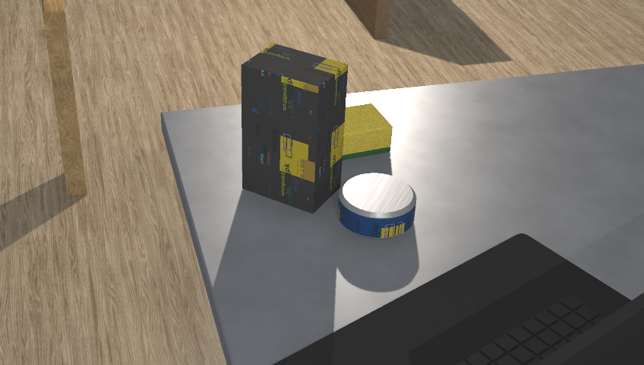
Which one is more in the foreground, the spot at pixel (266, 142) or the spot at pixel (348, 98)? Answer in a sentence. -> The spot at pixel (266, 142) and the spot at pixel (348, 98) differ in depth, and the closer of them is the spot at pixel (266, 142).
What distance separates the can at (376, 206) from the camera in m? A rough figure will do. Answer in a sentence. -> The camera sees the can at (376, 206) at a depth of 0.98 m.
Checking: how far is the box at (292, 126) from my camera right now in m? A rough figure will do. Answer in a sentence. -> The picture puts the box at (292, 126) at a depth of 0.98 m.
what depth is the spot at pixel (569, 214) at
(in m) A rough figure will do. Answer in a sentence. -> The distance from the camera to the spot at pixel (569, 214) is 1.04 m.
